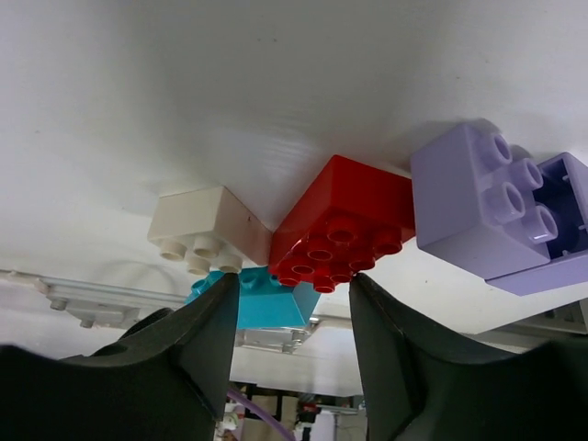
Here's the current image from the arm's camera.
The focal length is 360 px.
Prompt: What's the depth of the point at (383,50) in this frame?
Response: 8.0 cm

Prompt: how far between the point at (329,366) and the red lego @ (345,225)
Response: 39.7 cm

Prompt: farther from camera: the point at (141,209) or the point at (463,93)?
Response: The point at (141,209)

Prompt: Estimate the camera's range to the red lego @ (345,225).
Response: 10.5 cm

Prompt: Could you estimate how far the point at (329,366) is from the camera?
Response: 45.9 cm

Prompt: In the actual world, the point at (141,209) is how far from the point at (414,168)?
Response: 11.3 cm

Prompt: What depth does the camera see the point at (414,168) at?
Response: 10.5 cm

